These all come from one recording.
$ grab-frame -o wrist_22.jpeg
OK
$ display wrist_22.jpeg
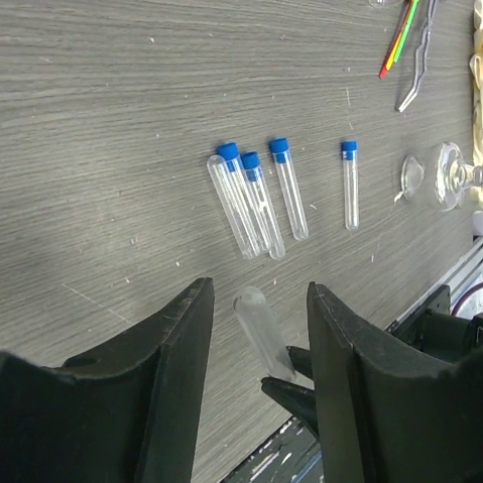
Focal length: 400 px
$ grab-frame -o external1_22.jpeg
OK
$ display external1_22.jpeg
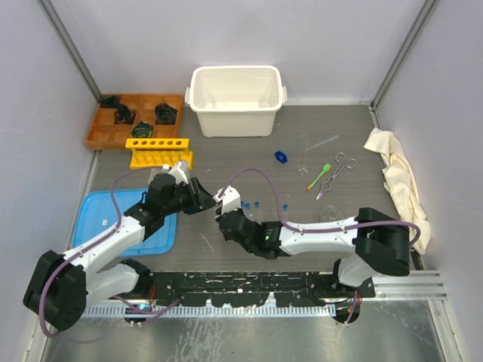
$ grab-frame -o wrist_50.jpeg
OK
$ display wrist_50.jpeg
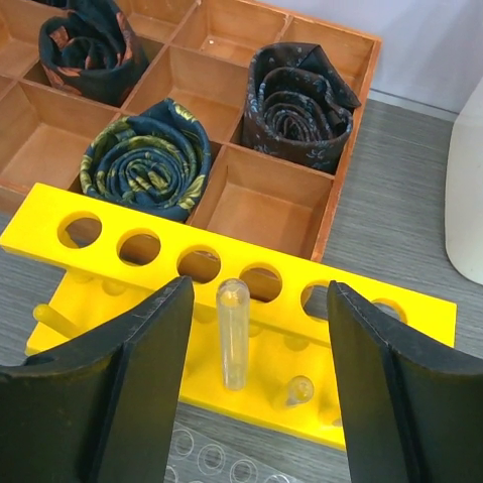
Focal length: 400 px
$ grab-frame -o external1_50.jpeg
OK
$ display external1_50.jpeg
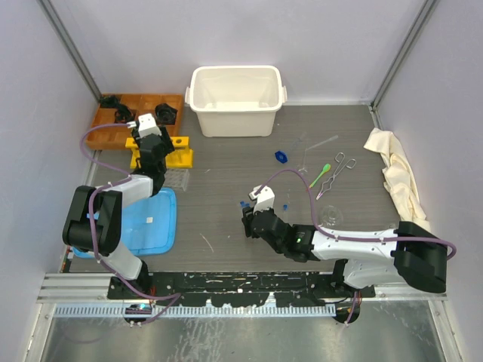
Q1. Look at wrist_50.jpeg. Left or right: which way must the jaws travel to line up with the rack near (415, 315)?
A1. right

